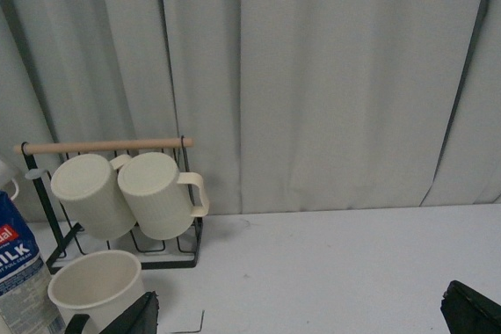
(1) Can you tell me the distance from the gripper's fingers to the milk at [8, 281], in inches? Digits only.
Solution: 13.7
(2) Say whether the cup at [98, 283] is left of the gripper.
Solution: yes
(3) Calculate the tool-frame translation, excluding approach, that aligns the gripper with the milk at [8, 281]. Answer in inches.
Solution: 9.9 left, 6.1 down
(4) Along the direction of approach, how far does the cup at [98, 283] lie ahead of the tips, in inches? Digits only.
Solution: 9.7
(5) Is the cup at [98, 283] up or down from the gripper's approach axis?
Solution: down
